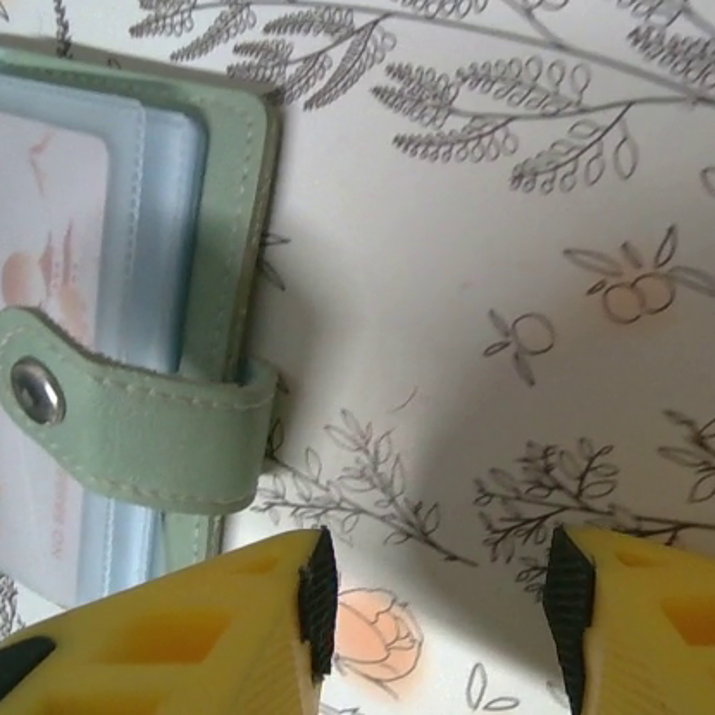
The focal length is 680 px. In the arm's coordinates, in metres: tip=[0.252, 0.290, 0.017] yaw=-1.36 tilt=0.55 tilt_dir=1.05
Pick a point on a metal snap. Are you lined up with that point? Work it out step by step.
Metal snap: at (35, 388)
Where the gripper would land: (466, 539)
Gap right in the picture ≈ -0.052 m
Gap up in the picture ≈ 0.024 m
Picture right, in the arm's axes = (cos(yaw), sin(yaw)) = (cos(-1.36), sin(-1.36)) = (0.209, -0.978)
Picture up, in the arm's axes = (-sin(yaw), cos(yaw)) = (0.978, 0.209)
Move = gap right × picture right + gap up × picture up = -0.052 × (0.209, -0.978) + 0.024 × (0.978, 0.209) = (0.013, 0.056) m
Target = tip + move = (0.252, 0.290) + (0.013, 0.056) = (0.265, 0.346) m
Distance to move = √(0.013² + 0.056²) = 0.057 m
Lined up (within 0.02 m)? 0.057 ≥ 0.02, so no
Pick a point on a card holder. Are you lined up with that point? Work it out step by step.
Card holder: at (162, 431)
Where the gripper would land: (466, 539)
Gap right in the picture ≈ -0.034 m
Gap up in the picture ≈ 0.018 m
Picture right, in the arm's axes = (cos(yaw), sin(yaw)) = (cos(-1.36), sin(-1.36)) = (0.209, -0.978)
Picture up, in the arm's axes = (-sin(yaw), cos(yaw)) = (0.978, 0.209)
Move = gap right × picture right + gap up × picture up = -0.034 × (0.209, -0.978) + 0.018 × (0.978, 0.209) = (0.010, 0.037) m
Target = tip + move = (0.252, 0.290) + (0.010, 0.037) = (0.262, 0.327) m
Distance to move = √(0.010² + 0.037²) = 0.038 m
Lined up (within 0.02 m)? 0.038 ≥ 0.02, so no
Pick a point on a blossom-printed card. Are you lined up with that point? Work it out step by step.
Blossom-printed card: at (6, 188)
Where the gripper would land: (466, 539)
Gap right in the picture ≈ -0.084 m
Gap up in the picture ≈ 0.055 m
Picture right, in the arm's axes = (cos(yaw), sin(yaw)) = (cos(-1.36), sin(-1.36)) = (0.209, -0.978)
Picture up, in the arm's axes = (-sin(yaw), cos(yaw)) = (0.978, 0.209)
Move = gap right × picture right + gap up × picture up = -0.084 × (0.209, -0.978) + 0.055 × (0.978, 0.209) = (0.036, 0.094) m
Target = tip + move = (0.252, 0.290) + (0.036, 0.094) = (0.288, 0.384) m
Distance to move = √(0.036² + 0.094²) = 0.101 m
Lined up (within 0.02 m)? 0.101 ≥ 0.02, so no
